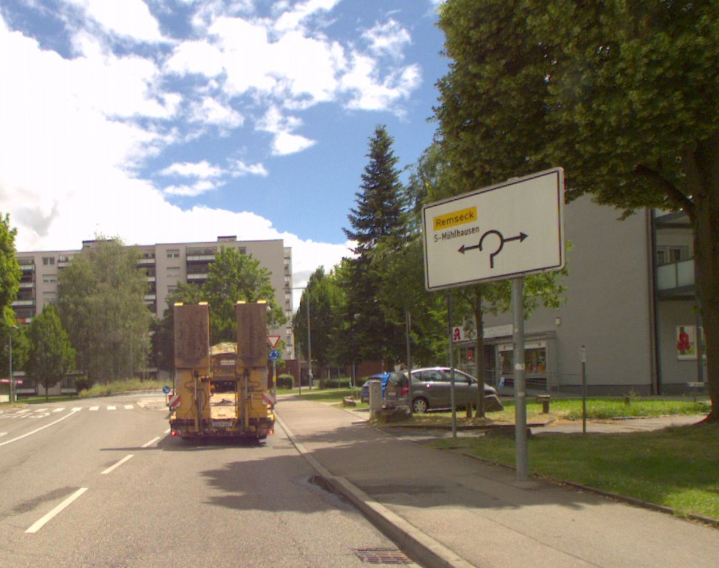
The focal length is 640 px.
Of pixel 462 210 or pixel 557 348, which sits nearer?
pixel 462 210

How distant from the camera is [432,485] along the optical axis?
869cm

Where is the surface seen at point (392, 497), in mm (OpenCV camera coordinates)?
(348, 2521, 7811)

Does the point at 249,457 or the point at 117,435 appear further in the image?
the point at 117,435

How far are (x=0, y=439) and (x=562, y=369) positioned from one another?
24.4 m

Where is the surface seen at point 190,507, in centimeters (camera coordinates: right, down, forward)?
(-204, 268, 737)

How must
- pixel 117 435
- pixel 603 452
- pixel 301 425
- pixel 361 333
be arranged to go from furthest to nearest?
pixel 361 333 > pixel 301 425 > pixel 117 435 > pixel 603 452

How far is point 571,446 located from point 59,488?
8546 mm

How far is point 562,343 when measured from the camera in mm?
31694

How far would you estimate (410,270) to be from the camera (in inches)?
722

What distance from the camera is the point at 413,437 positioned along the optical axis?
51.6 feet

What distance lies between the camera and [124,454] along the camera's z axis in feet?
41.7

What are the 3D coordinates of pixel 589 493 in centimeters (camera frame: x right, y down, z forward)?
(254, 245, 819)

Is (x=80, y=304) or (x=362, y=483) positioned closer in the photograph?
(x=362, y=483)

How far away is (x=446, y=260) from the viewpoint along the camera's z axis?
10.1 m

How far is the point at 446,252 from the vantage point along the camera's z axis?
33.0ft

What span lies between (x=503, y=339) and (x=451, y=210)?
25216 millimetres

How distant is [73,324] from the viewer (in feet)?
237

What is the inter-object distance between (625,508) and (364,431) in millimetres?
10576

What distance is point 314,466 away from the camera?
1162 cm

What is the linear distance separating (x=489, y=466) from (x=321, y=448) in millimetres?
4648

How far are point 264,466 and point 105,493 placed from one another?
3928mm

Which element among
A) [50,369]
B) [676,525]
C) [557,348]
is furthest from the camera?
[50,369]
